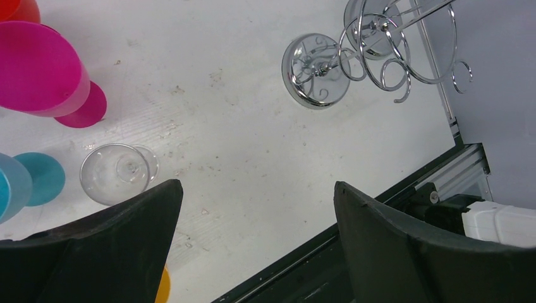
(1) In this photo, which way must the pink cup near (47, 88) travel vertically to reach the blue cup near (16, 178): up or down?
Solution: down
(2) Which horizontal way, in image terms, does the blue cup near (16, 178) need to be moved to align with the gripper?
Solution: right
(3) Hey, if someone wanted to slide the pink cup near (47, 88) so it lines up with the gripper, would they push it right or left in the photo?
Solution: right
